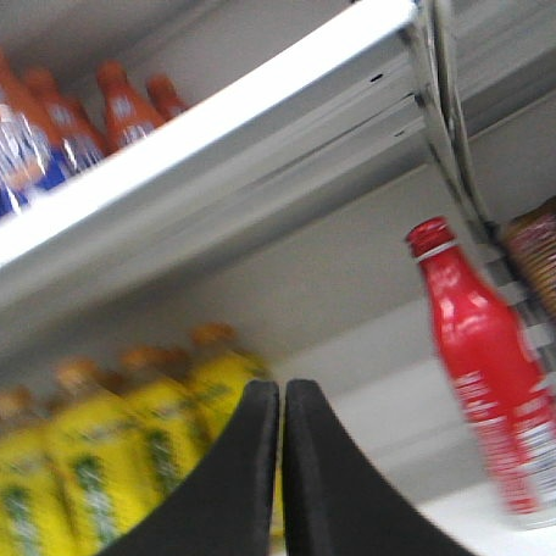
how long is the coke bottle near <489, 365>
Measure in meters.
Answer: 0.180 meters
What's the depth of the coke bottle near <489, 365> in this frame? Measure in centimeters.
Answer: 36.1 centimeters
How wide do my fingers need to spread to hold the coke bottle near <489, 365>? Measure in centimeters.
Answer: 5.1 centimeters
